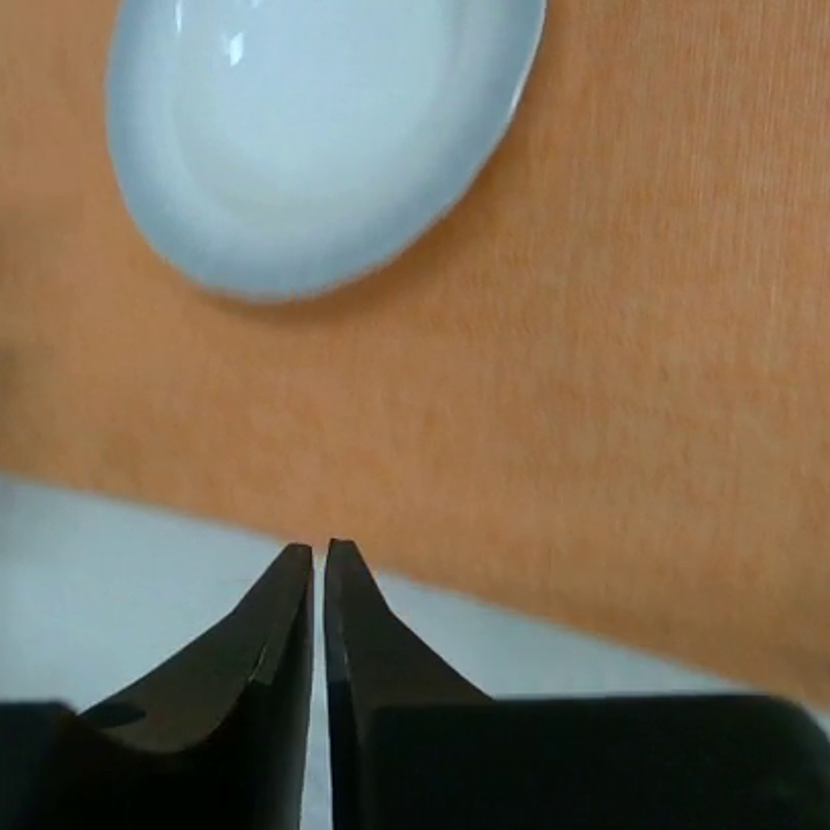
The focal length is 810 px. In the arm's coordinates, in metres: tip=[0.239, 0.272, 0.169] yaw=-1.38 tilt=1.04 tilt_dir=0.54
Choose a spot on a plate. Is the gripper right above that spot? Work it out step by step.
Plate: at (327, 102)
Where the gripper would land: (545, 536)
Error right in the picture ~ -0.073 m
Error up in the picture ~ 0.162 m
Picture right, in the arm's axes = (cos(yaw), sin(yaw)) = (cos(-1.38), sin(-1.38)) = (0.190, -0.982)
Picture up, in the arm's axes = (-sin(yaw), cos(yaw)) = (0.982, 0.190)
Move = error right * picture right + error up * picture up = -0.073 * (0.190, -0.982) + 0.162 * (0.982, 0.190) = (0.145, 0.102) m
Target = tip + move = (0.239, 0.272) + (0.145, 0.102) = (0.384, 0.374) m
Length of the move = sqrt(0.145**2 + 0.102**2) = 0.177 m
Lined up (within 0.02 m)? 0.177 >= 0.02, so no
